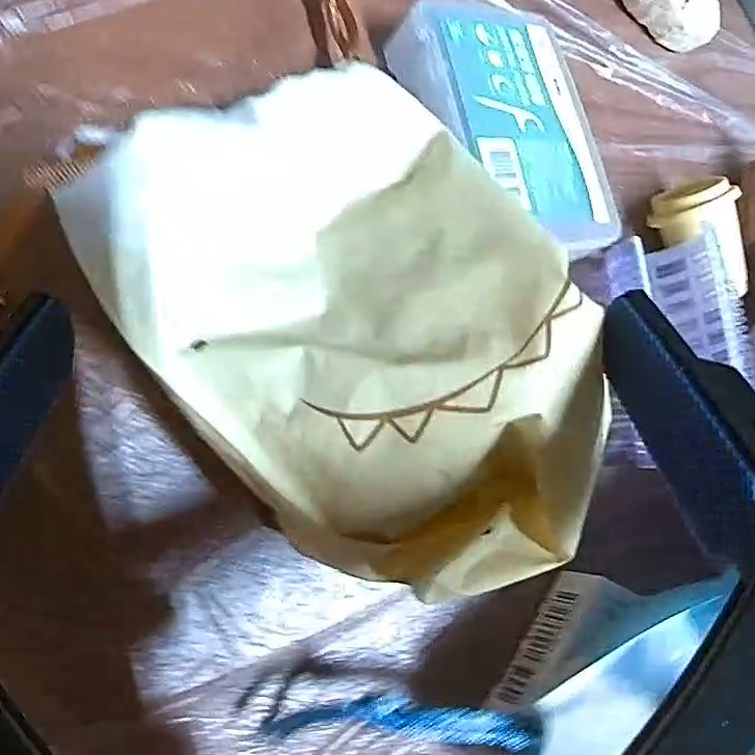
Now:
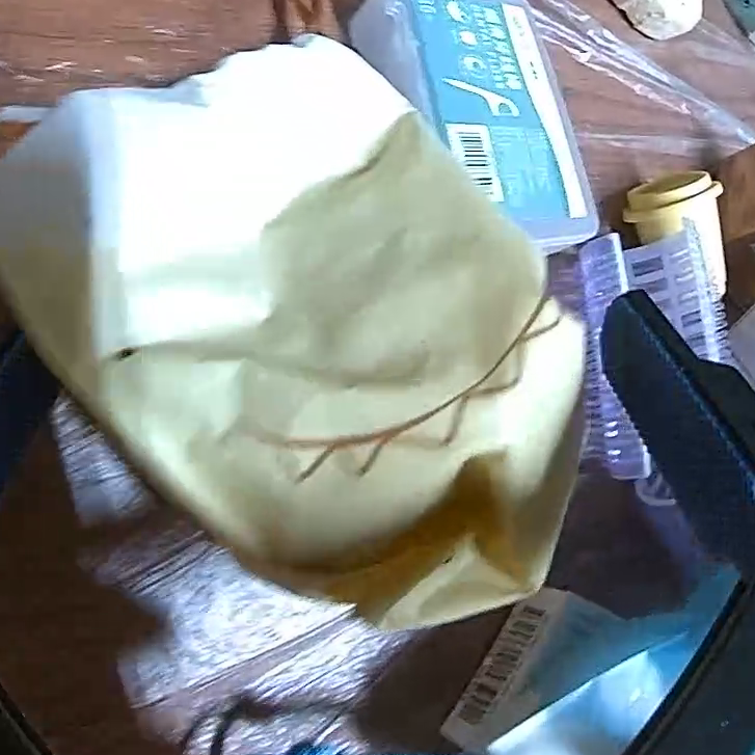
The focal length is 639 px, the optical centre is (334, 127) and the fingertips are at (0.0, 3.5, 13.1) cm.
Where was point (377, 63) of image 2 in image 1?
[411, 86]
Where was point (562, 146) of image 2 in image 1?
[586, 158]
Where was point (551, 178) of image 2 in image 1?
[576, 187]
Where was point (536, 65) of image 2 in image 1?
[559, 82]
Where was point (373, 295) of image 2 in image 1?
[416, 288]
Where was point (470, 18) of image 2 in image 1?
[496, 40]
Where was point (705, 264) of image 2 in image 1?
[725, 264]
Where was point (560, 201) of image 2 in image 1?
[585, 208]
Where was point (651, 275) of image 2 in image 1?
[674, 276]
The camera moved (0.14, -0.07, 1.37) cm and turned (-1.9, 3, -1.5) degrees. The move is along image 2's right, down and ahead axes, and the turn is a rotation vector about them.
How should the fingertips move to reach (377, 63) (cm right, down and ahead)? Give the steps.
In image 1: (411, 86)
Lens distortion: small
With the camera's turn undone = (411, 86) rotated by (1.9, -3, 1.5) degrees = (379, 67)
Parallax in y = 67 − 63 = 4 px, too small to triangulate
Depth by eye ≈ 17.1 cm
Right of the camera = (x − centre x) × depth ÷ focal length = (377 − 334) × 17.1 ÷ 639 = 1.2 cm
Down from the camera = (y − centre y) × depth ÷ focal length = (63 − 127) × 17.1 ÷ 639 = -1.7 cm
From the fingertips = (right, down, depth) − fingertips = (1.2, -1.7, 17.1) − (0.0, 3.5, 13.1) = (1.2, -5.2, 4.0) cm
Between the fingers? no
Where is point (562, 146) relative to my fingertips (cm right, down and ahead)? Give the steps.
In image 1: (586, 158)
Lens distortion: too large to triangulate
Depth by eye ≈ 17.0 cm
Right of the camera ≈ 6.3 cm
Down from the camera ≈ 0.5 cm
From the fingertips = (right, down, depth) − fingertips = (6.3, 0.5, 17.0) − (0.0, 3.5, 13.1) = (6.3, -3.0, 3.9) cm
Between the fingers? no
